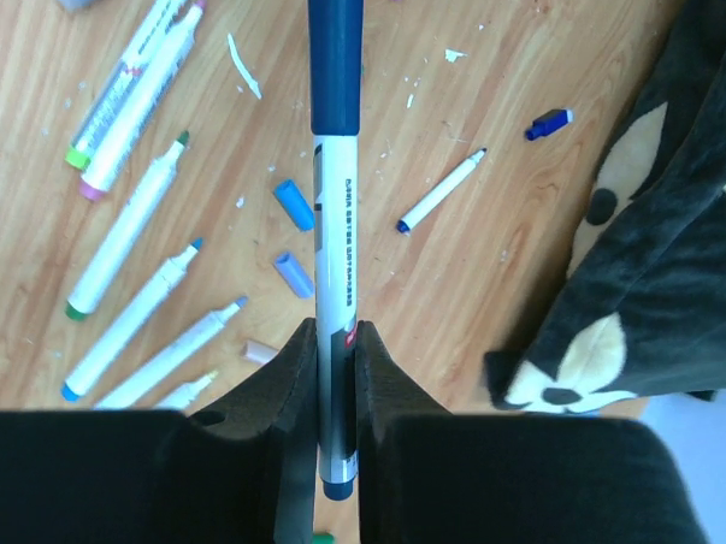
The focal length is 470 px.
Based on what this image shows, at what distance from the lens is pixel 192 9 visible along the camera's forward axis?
0.731 ft

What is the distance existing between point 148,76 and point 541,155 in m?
0.283

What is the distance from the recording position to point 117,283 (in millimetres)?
250

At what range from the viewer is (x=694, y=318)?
323 millimetres

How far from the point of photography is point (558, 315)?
0.361 m

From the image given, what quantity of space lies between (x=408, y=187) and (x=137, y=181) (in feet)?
0.550

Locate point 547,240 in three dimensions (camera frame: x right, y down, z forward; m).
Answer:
(0.157, -0.027, 0.400)

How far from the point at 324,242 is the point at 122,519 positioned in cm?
8.2

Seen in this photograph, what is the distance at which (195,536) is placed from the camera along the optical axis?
0.143 ft

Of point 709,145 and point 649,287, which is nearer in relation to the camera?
point 709,145

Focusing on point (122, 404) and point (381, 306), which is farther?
point (381, 306)

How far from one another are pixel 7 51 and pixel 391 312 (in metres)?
0.260

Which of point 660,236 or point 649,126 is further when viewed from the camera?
point 649,126

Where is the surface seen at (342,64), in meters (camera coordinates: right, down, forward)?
(-0.004, -0.043, 0.097)

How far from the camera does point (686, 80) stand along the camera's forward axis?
33.9 cm

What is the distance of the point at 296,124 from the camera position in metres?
0.270

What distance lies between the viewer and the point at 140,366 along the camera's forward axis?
0.888 ft

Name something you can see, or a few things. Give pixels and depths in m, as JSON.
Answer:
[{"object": "marker pen", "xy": [336, 246], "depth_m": 0.109}]
